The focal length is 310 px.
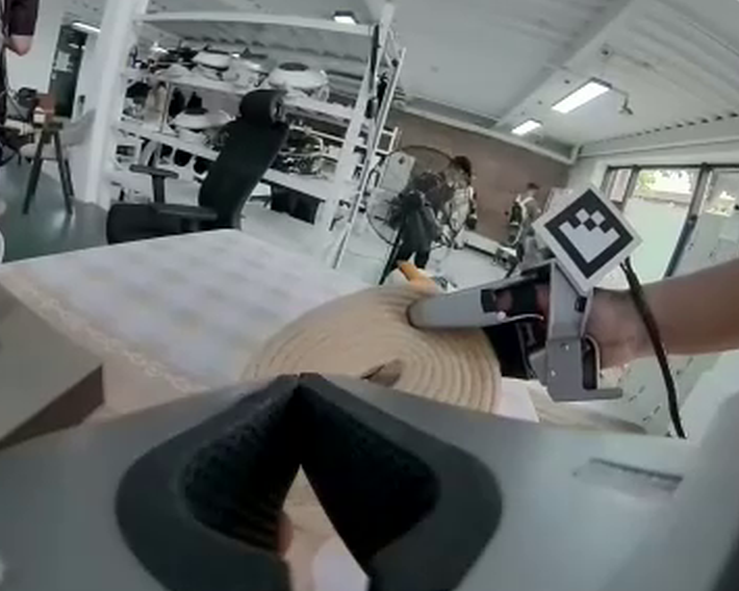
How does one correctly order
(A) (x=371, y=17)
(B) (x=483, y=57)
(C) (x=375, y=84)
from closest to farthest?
(C) (x=375, y=84)
(A) (x=371, y=17)
(B) (x=483, y=57)

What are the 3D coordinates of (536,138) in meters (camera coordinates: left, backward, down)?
(-2.938, -4.753, -2.481)

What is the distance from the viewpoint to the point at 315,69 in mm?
1463

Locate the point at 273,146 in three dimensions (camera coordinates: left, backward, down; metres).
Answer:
(0.360, -1.077, -0.572)

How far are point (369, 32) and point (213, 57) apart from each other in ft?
3.378

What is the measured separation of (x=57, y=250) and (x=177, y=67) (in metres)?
1.357

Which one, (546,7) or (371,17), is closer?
(546,7)

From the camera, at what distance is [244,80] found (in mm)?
1311

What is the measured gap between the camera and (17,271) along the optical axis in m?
0.240

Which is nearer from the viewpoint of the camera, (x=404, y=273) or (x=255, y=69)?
(x=255, y=69)

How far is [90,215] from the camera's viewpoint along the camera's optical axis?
5.525 ft

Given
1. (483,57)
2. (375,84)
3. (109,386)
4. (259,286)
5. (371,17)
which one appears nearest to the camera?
(109,386)

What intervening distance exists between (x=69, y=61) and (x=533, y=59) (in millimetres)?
6958

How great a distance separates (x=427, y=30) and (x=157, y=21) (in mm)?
2862

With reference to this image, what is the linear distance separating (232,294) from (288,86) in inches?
54.88

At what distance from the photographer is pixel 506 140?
4.791 m

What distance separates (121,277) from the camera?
0.340m

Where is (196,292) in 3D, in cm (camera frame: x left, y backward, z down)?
(23.3, -39.0, 0.4)

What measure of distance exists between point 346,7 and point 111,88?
2672 millimetres

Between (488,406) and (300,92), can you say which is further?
(300,92)

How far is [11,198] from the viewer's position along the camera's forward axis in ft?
4.388

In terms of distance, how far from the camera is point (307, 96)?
1468 mm

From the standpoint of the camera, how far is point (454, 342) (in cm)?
28.2
